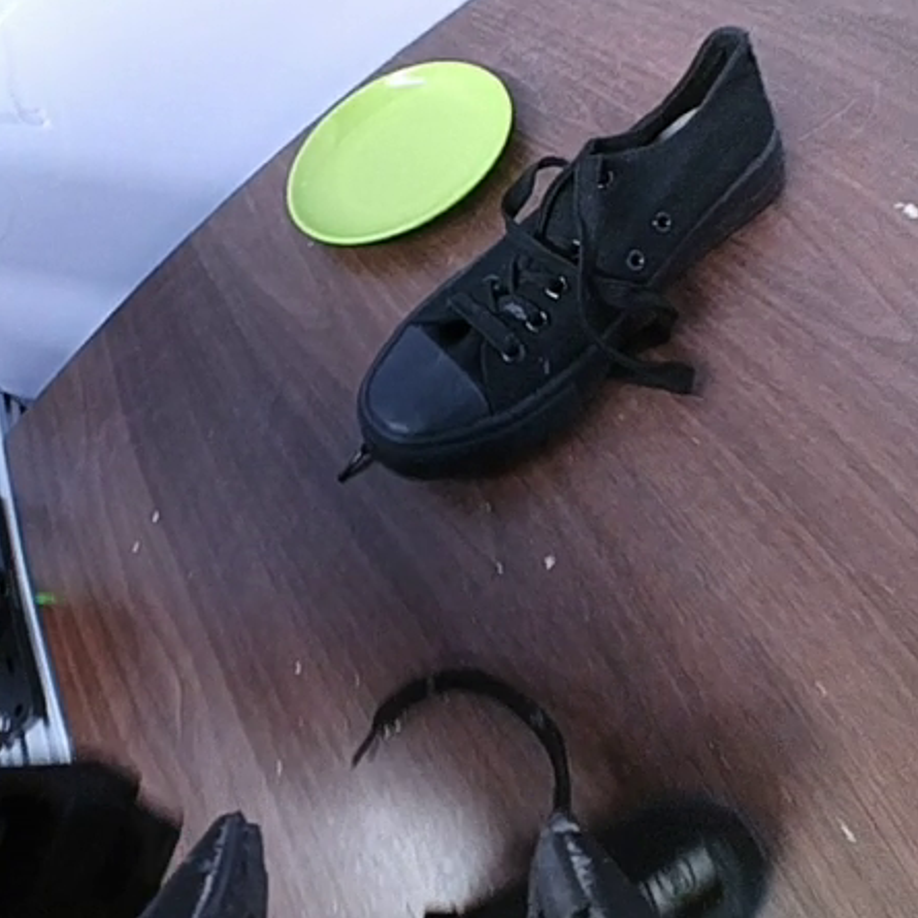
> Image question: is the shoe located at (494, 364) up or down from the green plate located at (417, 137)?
down
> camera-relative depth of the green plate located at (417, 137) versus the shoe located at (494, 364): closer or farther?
farther
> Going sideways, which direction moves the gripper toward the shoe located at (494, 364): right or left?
right
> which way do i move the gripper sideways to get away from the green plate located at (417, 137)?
left
